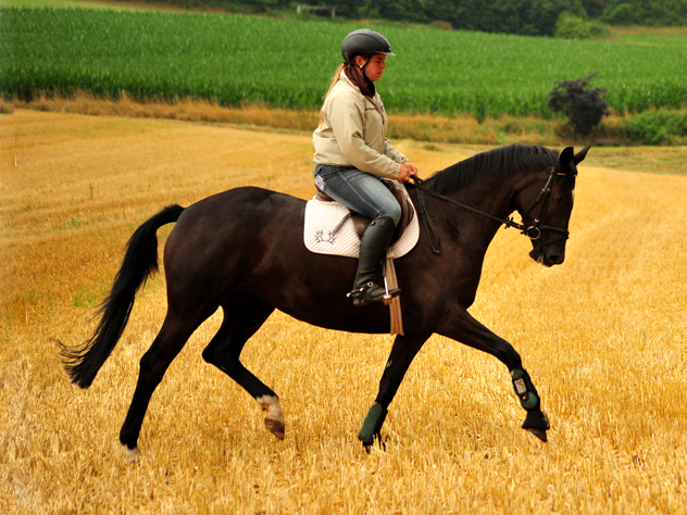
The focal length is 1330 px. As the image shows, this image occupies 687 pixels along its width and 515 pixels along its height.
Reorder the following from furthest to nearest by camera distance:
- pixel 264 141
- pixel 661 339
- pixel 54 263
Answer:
pixel 264 141
pixel 54 263
pixel 661 339

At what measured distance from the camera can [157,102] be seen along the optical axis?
57.9 metres

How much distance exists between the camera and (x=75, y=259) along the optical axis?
20044 millimetres

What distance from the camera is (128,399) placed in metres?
11.3

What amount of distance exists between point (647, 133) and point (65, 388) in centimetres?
5516

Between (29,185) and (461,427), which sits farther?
(29,185)

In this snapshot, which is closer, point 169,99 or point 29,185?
point 29,185

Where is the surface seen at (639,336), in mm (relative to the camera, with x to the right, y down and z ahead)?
(3180, 846, 14276)

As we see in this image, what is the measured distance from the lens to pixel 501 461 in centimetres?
896

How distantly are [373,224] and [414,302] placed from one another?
69 cm

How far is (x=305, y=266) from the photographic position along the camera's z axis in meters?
9.42

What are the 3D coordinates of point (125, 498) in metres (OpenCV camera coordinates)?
(-1.31, 1.45, 8.00)

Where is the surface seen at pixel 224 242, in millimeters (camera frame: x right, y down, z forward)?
(-856, -106, 9562)

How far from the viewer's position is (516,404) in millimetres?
11103

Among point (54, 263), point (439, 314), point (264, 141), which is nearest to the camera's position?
point (439, 314)

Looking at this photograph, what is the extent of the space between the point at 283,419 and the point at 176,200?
18576 mm

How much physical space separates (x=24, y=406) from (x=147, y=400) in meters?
1.84

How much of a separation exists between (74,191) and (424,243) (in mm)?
18524

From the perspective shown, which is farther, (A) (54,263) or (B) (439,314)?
(A) (54,263)

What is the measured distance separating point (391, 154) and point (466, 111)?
2345 inches

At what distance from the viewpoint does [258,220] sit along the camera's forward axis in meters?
9.73

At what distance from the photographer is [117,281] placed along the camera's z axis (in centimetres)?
1036

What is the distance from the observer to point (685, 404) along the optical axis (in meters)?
10.5
